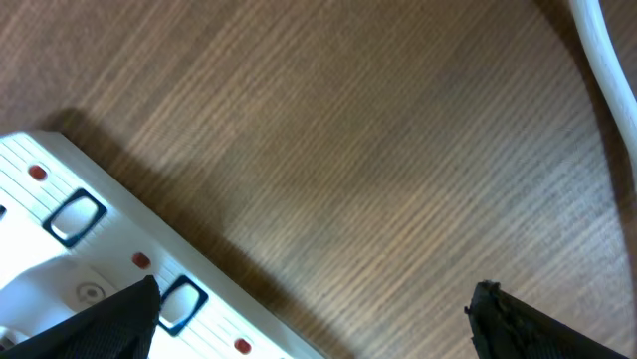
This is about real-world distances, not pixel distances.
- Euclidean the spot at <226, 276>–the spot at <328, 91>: 0.095 m.
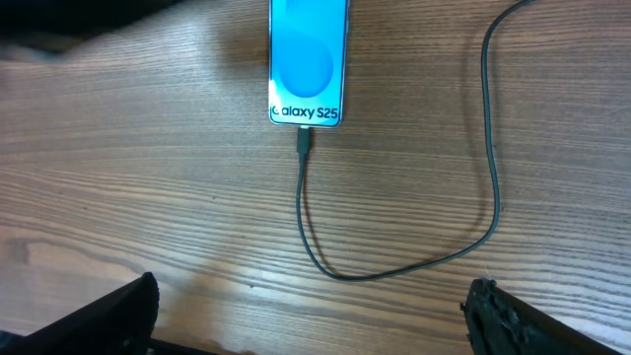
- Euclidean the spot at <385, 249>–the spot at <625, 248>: 0.187 m.
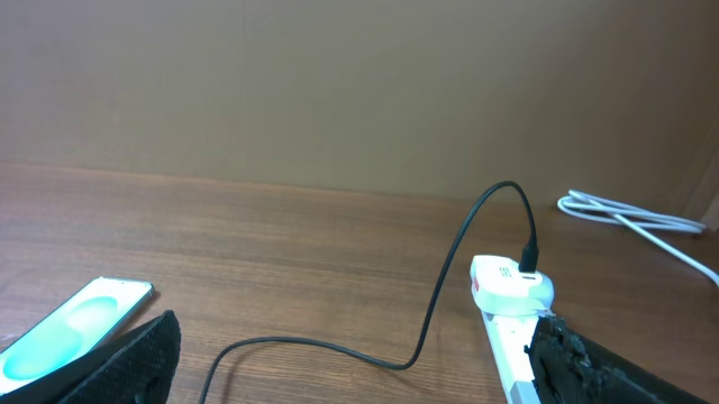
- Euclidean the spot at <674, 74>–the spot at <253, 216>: 0.655 m.
